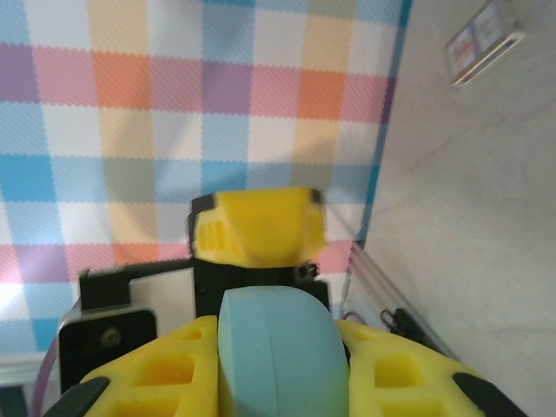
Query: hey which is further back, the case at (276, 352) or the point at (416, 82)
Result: The point at (416, 82).
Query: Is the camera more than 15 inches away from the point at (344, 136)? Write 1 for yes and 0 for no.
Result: 1
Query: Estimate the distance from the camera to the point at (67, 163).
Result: About 23.8 inches.
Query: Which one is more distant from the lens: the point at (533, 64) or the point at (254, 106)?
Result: The point at (254, 106).
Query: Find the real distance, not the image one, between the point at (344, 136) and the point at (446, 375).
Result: About 25.5 inches.
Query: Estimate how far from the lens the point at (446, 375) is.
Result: About 2.5 inches.
